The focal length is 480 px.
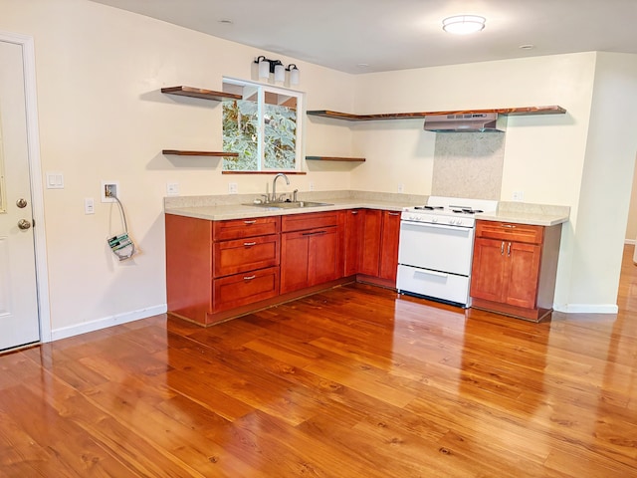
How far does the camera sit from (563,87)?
4.27 m

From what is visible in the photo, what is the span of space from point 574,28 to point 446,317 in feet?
8.00

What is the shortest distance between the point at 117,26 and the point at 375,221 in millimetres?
2947

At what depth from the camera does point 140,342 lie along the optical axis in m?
3.42

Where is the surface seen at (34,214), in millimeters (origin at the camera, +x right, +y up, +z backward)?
(-1884, 162, -3182)

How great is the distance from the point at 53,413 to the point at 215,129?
8.59 ft

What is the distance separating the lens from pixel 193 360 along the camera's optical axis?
10.2 feet

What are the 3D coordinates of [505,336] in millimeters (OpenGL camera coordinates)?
(1474, -766, -3791)

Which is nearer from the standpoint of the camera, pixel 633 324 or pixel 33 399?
pixel 33 399

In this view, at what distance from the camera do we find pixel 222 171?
435 cm

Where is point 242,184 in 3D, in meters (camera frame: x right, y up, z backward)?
(-0.72, 0.51, -4.54)

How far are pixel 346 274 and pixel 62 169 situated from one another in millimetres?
2877

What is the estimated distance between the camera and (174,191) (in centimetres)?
398

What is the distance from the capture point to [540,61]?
14.3 ft

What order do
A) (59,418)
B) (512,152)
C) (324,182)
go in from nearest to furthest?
(59,418) < (512,152) < (324,182)

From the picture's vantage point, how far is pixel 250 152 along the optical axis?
4715mm

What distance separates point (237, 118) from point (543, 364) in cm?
331

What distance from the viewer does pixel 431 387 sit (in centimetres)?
285

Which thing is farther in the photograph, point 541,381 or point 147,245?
point 147,245

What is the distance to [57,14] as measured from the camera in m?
3.15

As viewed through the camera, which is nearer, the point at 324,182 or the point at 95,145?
the point at 95,145

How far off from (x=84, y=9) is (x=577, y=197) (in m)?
4.21

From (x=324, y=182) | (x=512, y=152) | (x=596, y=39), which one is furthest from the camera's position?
(x=324, y=182)
